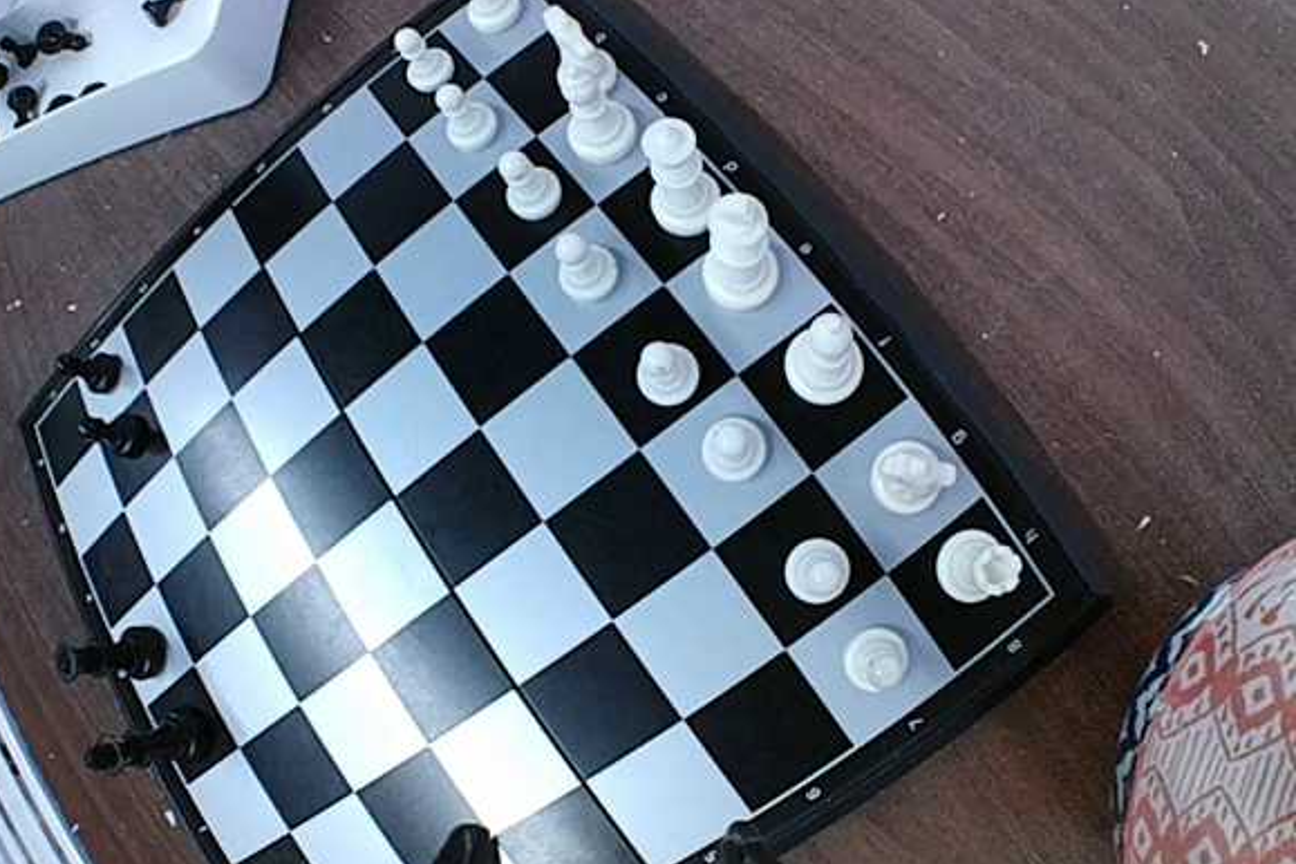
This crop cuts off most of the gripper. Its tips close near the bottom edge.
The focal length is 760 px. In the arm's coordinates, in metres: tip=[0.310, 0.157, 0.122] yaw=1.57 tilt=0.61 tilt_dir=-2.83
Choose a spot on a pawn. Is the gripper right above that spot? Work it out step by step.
Pawn: at (587, 265)
Going straight down, the gripper lands at: (683, 724)
Gap right in the picture: about -0.019 m
Gap up in the picture: about 0.118 m
Picture right, in the arm's axes = (cos(yaw), sin(yaw)) = (cos(1.57), sin(1.57)) = (0.001, 1.000)
Picture up, in the arm's axes = (-sin(yaw), cos(yaw)) = (-1.000, 0.001)
Move = gap right * picture right + gap up * picture up = -0.019 * (0.001, 1.000) + 0.118 * (-1.000, 0.001) = (-0.118, -0.019) m
New position = tip + move = (0.310, 0.157) + (-0.118, -0.019) = (0.192, 0.138) m
Distance to move = sqrt((-0.118)^2 + (-0.019)^2) = 0.120 m
Lined up (within 0.02 m)? 0.120 >= 0.02, so no
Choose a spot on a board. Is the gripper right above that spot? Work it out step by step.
Board: at (453, 580)
Going straight down, the gripper lands at: (683, 724)
Gap right in the picture: about -0.061 m
Gap up in the picture: about 0.038 m
Picture right, in the arm's axes = (cos(yaw), sin(yaw)) = (cos(1.57), sin(1.57)) = (0.001, 1.000)
Picture up, in the arm's axes = (-sin(yaw), cos(yaw)) = (-1.000, 0.001)
Move = gap right * picture right + gap up * picture up = -0.061 * (0.001, 1.000) + 0.038 * (-1.000, 0.001) = (-0.038, -0.061) m
New position = tip + move = (0.310, 0.157) + (-0.038, -0.061) = (0.272, 0.096) m
Distance to move = sqrt((-0.038)^2 + (-0.061)^2) = 0.072 m
Lined up (within 0.02 m)? 0.072 >= 0.02, so no
